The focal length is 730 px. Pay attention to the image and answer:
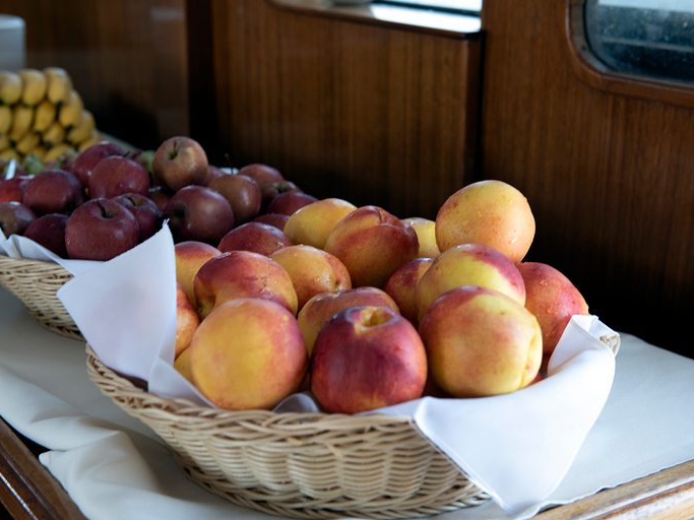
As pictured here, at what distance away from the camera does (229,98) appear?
5.41ft

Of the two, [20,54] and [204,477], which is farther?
[20,54]

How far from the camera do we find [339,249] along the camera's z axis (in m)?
0.75

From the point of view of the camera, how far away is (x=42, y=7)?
2.37 metres

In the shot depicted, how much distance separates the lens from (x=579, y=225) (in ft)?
3.32

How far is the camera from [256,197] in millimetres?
1036

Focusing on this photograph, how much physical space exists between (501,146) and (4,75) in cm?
142

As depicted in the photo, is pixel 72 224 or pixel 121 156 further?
pixel 121 156

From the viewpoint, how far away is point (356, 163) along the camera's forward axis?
135 centimetres

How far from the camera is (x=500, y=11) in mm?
1057

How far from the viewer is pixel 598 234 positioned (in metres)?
0.99

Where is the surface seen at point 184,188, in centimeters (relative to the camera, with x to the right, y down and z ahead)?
(-22, -10, 98)

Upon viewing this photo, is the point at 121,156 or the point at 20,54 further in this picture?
the point at 20,54

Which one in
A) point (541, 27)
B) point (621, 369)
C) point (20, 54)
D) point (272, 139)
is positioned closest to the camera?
point (621, 369)

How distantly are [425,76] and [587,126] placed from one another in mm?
302

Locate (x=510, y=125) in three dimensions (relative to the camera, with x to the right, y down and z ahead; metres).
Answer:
(0.24, -0.20, 1.08)

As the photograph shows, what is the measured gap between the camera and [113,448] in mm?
636

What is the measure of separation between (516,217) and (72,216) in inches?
20.6

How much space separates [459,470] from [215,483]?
20 centimetres

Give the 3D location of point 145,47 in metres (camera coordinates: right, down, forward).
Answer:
(-0.51, -0.54, 1.84)

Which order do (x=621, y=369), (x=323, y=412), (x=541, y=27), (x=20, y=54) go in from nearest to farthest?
1. (x=323, y=412)
2. (x=621, y=369)
3. (x=541, y=27)
4. (x=20, y=54)

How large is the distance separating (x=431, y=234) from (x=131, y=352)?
358mm

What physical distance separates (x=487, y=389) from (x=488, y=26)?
28.0 inches
